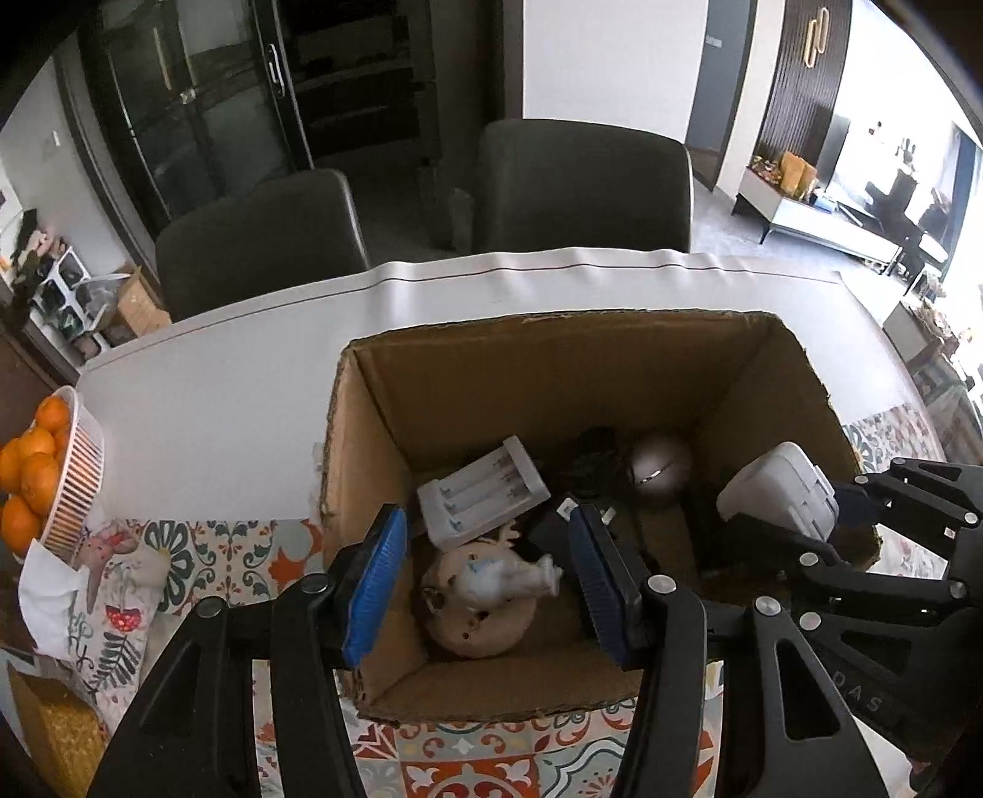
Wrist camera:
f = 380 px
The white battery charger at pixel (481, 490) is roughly four centimetres across.
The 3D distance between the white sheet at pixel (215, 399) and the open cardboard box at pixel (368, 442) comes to twenty-nine centimetres.
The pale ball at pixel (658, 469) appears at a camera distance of twenty-four centimetres.
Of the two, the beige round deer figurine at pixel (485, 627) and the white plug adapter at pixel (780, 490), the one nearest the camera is the white plug adapter.
